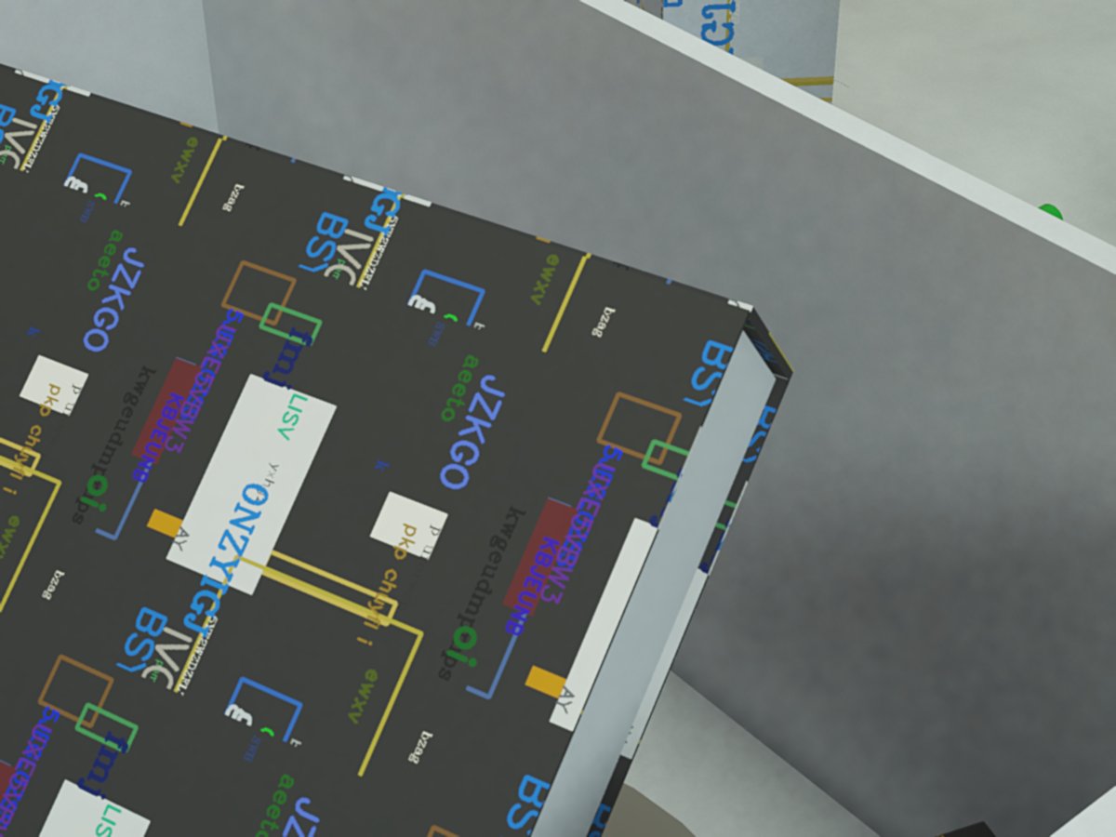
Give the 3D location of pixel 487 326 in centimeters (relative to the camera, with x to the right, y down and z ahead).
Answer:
(-1.1, -1.4, 31.2)

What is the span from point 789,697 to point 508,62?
0.156 m

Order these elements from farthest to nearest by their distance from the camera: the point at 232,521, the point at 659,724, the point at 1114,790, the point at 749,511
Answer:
the point at 659,724 > the point at 749,511 > the point at 232,521 > the point at 1114,790

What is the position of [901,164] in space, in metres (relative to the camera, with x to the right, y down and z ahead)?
(0.062, -0.046, 0.367)

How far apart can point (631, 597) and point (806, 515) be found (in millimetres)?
144

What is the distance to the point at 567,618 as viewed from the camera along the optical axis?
29.5 centimetres

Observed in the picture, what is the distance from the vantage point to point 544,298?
311 millimetres

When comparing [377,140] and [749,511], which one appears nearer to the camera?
[749,511]

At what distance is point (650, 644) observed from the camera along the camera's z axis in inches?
12.45

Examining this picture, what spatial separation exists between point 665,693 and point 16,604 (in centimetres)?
20.9

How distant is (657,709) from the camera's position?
49.1 centimetres

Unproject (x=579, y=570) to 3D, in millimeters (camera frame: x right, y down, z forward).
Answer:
(3, 22, 297)

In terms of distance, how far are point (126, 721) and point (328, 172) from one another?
0.093m

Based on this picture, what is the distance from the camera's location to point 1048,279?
0.350m

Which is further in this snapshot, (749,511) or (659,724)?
(659,724)

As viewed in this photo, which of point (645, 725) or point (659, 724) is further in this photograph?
point (659, 724)

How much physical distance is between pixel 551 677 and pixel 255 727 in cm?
4.7

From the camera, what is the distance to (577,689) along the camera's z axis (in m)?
0.292

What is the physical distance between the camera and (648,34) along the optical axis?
0.409 m

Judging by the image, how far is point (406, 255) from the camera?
32.0cm

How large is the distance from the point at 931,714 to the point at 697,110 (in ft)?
0.441

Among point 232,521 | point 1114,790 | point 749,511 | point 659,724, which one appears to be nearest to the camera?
point 1114,790

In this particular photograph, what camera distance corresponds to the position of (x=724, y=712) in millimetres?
490
